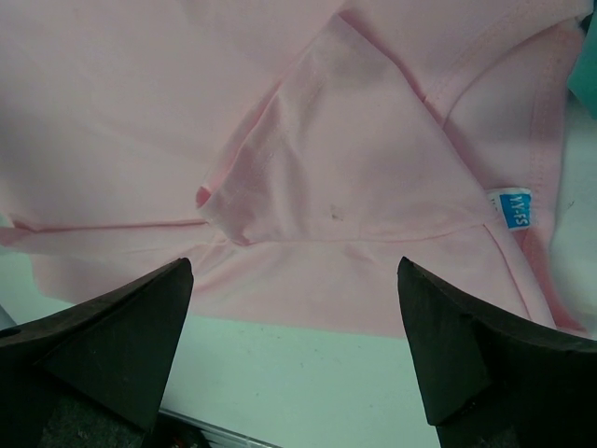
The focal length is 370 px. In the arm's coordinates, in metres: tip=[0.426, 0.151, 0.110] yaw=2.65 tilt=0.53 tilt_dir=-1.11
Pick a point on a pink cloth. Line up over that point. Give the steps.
Pink cloth: at (351, 130)
Spot straight below the gripper: (364, 177)
Gap right in the image ≈ -0.010 m
Gap up in the image ≈ 0.027 m
Image right, in the arm's axes = (cos(yaw), sin(yaw)) = (cos(2.65), sin(2.65)) = (-0.882, 0.472)
Image up, in the arm's axes = (-sin(yaw), cos(yaw)) = (-0.472, -0.882)
Move = gap right × image right + gap up × image up = -0.010 × (-0.882, 0.472) + 0.027 × (-0.472, -0.882) = (-0.004, -0.029) m
Goal = tip + move = (0.426, 0.151) + (-0.004, -0.029) = (0.422, 0.122) m
Distance to move = √((-0.004)² + (-0.029)²) = 0.029 m
Lined up before the move (within 0.02 m)? 0.029 ≥ 0.02, so no
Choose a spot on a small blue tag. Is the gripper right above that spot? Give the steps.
Small blue tag: at (510, 201)
Spot straight below the gripper: (364, 177)
Gap right in the image ≈ 0.079 m
Gap up in the image ≈ 0.003 m
Image right, in the arm's axes = (cos(yaw), sin(yaw)) = (cos(2.65), sin(2.65)) = (-0.882, 0.472)
Image up, in the arm's axes = (-sin(yaw), cos(yaw)) = (-0.472, -0.882)
Move = gap right × image right + gap up × image up = 0.079 × (-0.882, 0.472) + 0.003 × (-0.472, -0.882) = (-0.071, 0.035) m
Goal = tip + move = (0.426, 0.151) + (-0.071, 0.035) = (0.355, 0.186) m
Distance to move = √((-0.071)² + 0.035²) = 0.079 m
Lined up (within 0.02 m)? 0.079 ≥ 0.02, so no
